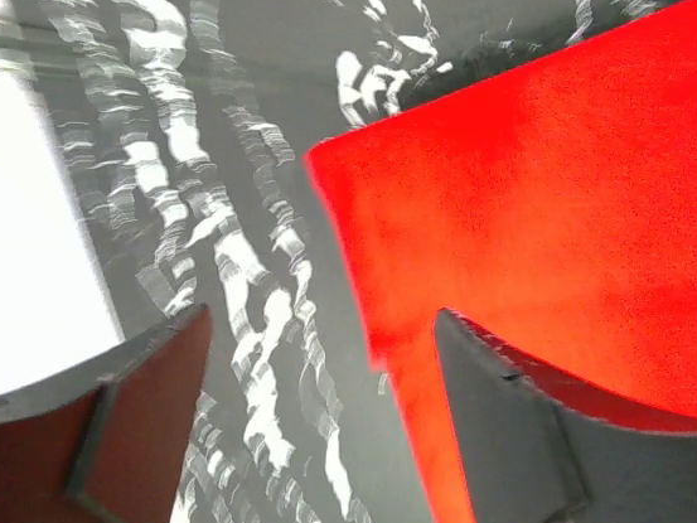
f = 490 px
Prompt: What distance is there between the spot at pixel column 187, row 362 and the spot at pixel column 169, row 148?
(1) 18 centimeters
(2) 29 centimeters
Response: 1

Prompt: Estimate the true distance between the spot at pixel column 97, row 348 and the spot at pixel column 279, row 19.
(1) 56 centimeters
(2) 120 centimeters
(3) 26 centimeters
(4) 257 centimeters
Response: 3

Prompt: What's the camera depth reading for the spot at pixel column 187, row 362?
(1) 25 centimeters
(2) 12 centimeters
(3) 6 centimeters
(4) 3 centimeters
Response: 2

Prompt: Give me the depth of the spot at pixel column 169, row 148.
(1) 14 centimeters
(2) 27 centimeters
Response: 2

Prompt: How far apart, point to point, are the spot at pixel column 242, row 483 and the spot at pixel column 241, row 432?
(1) 4 centimeters
(2) 18 centimeters
(3) 2 centimeters
(4) 9 centimeters
Response: 1

Prompt: What's the depth to the spot at pixel column 561, row 260?
(1) 11 centimeters
(2) 21 centimeters
Response: 2

Prompt: Give me the range from the camera to the spot at pixel column 242, row 483.
(1) 32 centimeters
(2) 64 centimeters
Response: 1

Prompt: Guess how far the spot at pixel column 279, row 19 is from the lens.
(1) 45 centimeters
(2) 23 centimeters
Response: 2

